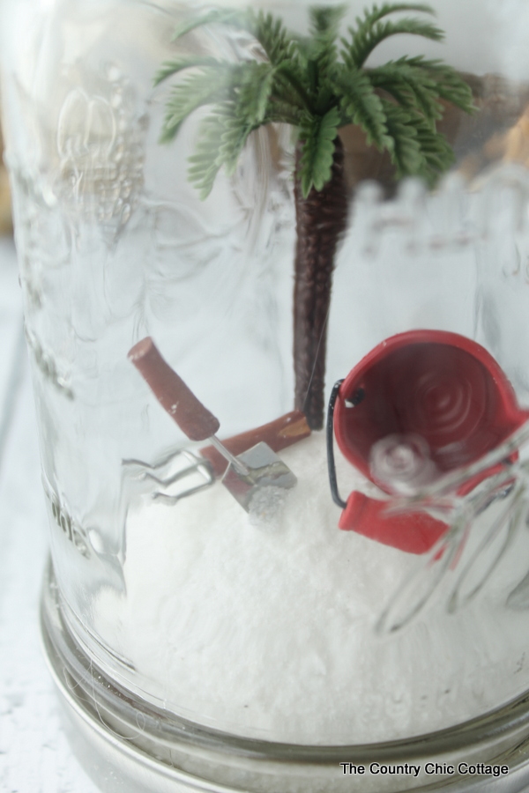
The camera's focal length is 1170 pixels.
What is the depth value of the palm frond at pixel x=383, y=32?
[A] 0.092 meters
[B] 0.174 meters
[B] 0.174 meters
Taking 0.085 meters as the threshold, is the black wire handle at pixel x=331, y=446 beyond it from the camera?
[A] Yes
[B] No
[A] Yes
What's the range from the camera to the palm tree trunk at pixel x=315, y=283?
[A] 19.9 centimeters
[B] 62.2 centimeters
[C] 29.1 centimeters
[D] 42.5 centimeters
[A] 19.9 centimeters
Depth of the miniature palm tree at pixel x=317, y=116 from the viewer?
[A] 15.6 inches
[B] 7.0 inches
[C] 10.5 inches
[B] 7.0 inches
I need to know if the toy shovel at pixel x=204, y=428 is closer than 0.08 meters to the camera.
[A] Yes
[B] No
[B] No
